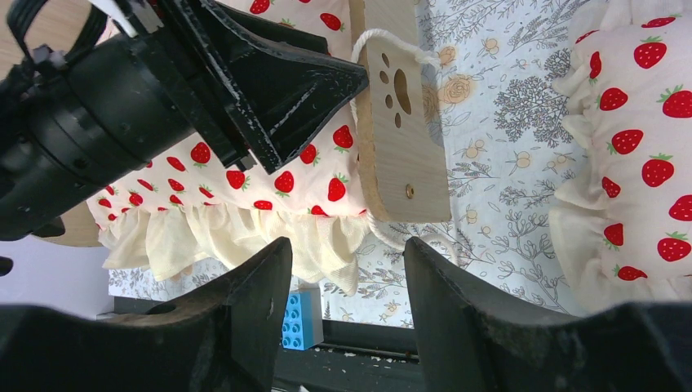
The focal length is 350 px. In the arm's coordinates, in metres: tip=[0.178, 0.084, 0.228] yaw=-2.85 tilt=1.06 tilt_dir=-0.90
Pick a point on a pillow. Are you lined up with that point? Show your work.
Pillow: pixel (621, 224)
Spot straight below the gripper: (482, 232)
Error right in the image: about 0.104 m
Error up in the image: about 0.007 m
Image right, in the arm's axes = (cos(yaw), sin(yaw)) = (cos(-2.85), sin(-2.85)) = (-0.958, -0.287)
Image up, in the arm's axes = (-sin(yaw), cos(yaw)) = (0.287, -0.958)
Move = error right * image right + error up * image up = 0.104 * (-0.958, -0.287) + 0.007 * (0.287, -0.958) = (-0.098, -0.037) m
Target = tip + move = (0.178, 0.084) + (-0.098, -0.037) = (0.080, 0.047) m
Length of the move = sqrt((-0.098)^2 + (-0.037)^2) = 0.105 m
Lined up (within 0.02 m)? 0.105 >= 0.02, so no
